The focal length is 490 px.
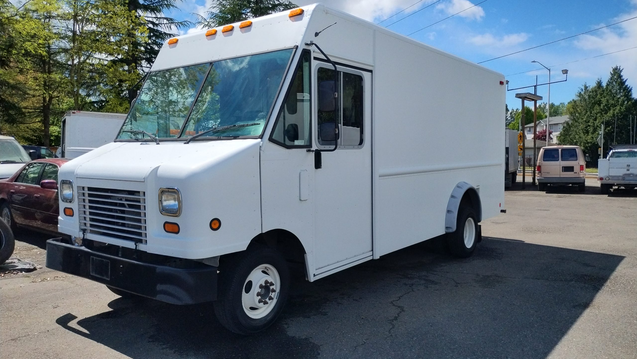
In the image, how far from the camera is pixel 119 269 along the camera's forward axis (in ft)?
13.5

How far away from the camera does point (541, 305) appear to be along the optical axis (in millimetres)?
5441

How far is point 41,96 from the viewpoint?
917 inches

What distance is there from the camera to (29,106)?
93.1ft

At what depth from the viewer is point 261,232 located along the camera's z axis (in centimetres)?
418

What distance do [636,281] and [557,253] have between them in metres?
1.72

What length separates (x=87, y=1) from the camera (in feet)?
62.2

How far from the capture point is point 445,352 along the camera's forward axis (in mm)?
4188

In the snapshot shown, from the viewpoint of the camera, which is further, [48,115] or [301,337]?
[48,115]

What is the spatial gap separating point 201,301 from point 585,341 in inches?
135

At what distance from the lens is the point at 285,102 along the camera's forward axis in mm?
4359

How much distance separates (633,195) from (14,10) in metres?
26.5

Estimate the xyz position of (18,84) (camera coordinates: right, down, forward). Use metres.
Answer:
(-13.99, -4.42, 22.84)

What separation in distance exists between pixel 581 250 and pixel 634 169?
1168 cm

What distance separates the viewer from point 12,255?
773cm

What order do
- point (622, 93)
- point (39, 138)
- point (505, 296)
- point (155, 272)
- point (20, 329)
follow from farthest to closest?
point (622, 93), point (39, 138), point (505, 296), point (20, 329), point (155, 272)

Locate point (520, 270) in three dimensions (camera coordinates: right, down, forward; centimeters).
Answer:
(289, 130, 702)

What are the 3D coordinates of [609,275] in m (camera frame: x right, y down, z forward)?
(3.98, 1.32, 6.71)

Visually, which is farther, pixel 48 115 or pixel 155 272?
pixel 48 115

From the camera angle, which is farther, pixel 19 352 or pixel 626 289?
pixel 626 289

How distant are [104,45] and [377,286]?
1656 cm

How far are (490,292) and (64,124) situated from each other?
13803 millimetres

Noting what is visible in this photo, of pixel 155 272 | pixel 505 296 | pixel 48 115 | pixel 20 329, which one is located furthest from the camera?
pixel 48 115
